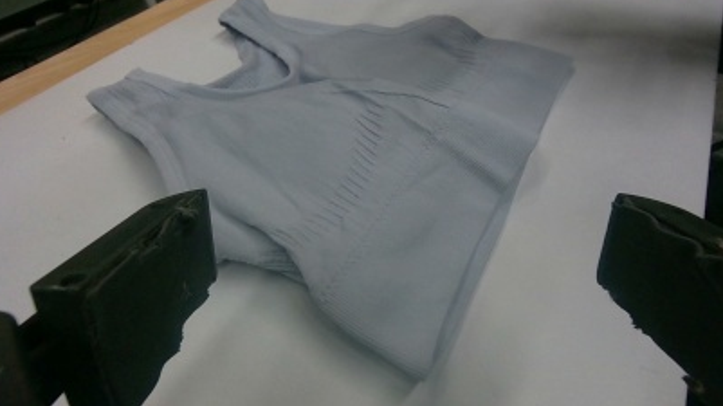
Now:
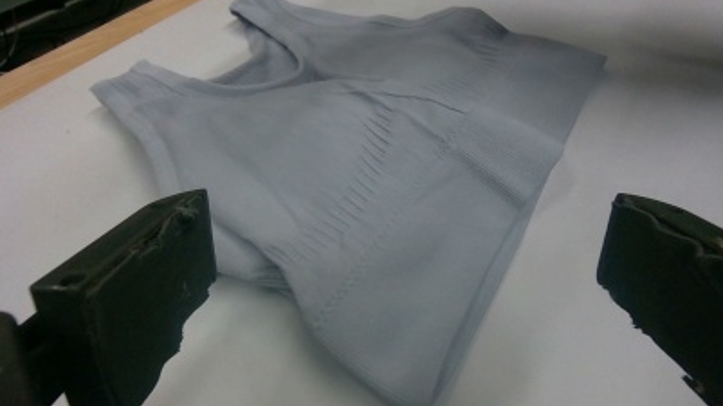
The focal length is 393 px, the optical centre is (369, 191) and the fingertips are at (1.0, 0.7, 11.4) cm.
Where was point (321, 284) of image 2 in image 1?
[326, 262]
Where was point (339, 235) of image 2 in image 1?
[339, 219]
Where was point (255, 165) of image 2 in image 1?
[256, 159]
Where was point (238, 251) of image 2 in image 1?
[246, 238]
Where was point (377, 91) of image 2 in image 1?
[368, 89]
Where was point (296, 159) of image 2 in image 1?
[295, 153]
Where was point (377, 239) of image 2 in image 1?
[375, 221]
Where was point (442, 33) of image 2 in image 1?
[422, 39]
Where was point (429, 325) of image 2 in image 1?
[426, 296]
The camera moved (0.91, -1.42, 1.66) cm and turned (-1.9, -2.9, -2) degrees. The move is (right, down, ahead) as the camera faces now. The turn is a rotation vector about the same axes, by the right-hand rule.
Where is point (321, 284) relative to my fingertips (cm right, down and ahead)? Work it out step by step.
In image 1: (326, 262)
Lens distortion: small
Corrected for the turn = (326, 262) rotated by (1.9, 2.9, 2) degrees = (344, 247)
Shift in y = 247 - 284 = -37 px
Pixels from centre = 247 - 191 = 56 px
Depth = (focal length * move down - pixels from centre * move ahead) / shift = (393 * (-1.42) - 56 * 1.66) / (-37) = (-558.06 - 92.96) / (-37) = -651.02 / (-37) = 17.6 cm
Right of the camera = (x - centre x) * depth / focal length = (321 - 369) * 17.6 / 393 = -2.1 cm
Down from the camera = (y - centre y) * depth / focal length = (284 - 191) * 17.6 / 393 = 4.2 cm
From the fingertips = (right, down, depth) - fingertips = (-2.1, 4.2, 17.6) - (1.0, 0.7, 11.4) = (-3.1, 3.5, 6.2) cm
Between the fingers? no
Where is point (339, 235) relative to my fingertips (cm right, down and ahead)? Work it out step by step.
In image 1: (339, 219)
Lens distortion: small
Corrected for the turn = (339, 219) rotated by (1.9, 2.9, 2) degrees = (358, 205)
Shift in y = 205 - 235 = -30 px
Pixels from centre = 205 - 191 = 14 px
Depth = (focal length * move down - pixels from centre * move ahead) / shift = (393 * (-1.42) - 14 * 1.66) / (-30) = (-558.06 - 23.24) / (-30) = -581.3 / (-30) = 19.4 cm
Right of the camera = (x - centre x) * depth / focal length = (339 - 369) * 19.4 / 393 = -1.5 cm
Down from the camera = (y - centre y) * depth / focal length = (235 - 191) * 19.4 / 393 = 2.2 cm
From the fingertips = (right, down, depth) - fingertips = (-1.5, 2.2, 19.4) - (1.0, 0.7, 11.4) = (-2.5, 1.5, 8.0) cm
Between the fingers? no
